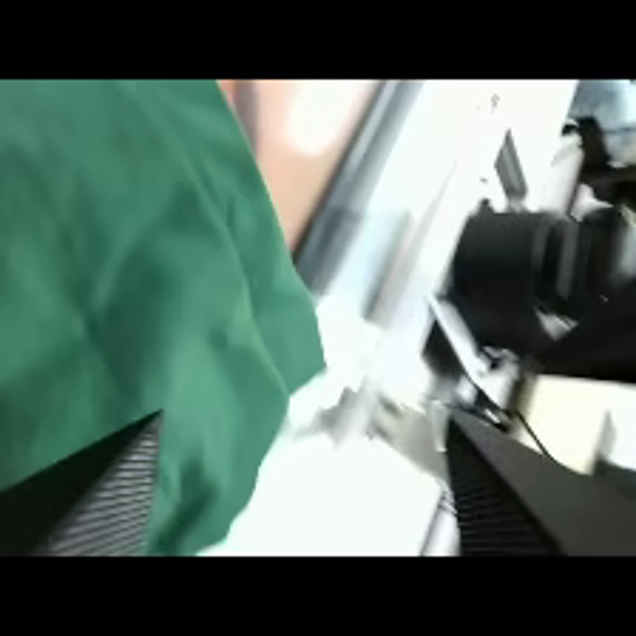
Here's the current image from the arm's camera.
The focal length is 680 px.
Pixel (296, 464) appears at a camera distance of 47 cm.
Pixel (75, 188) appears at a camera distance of 31 cm.
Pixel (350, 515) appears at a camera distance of 54 cm.
